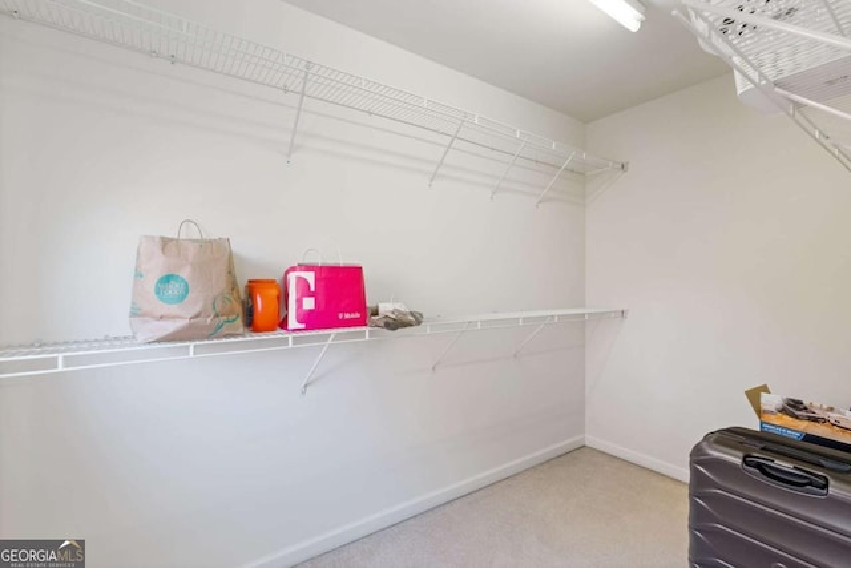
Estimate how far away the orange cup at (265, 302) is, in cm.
153.7
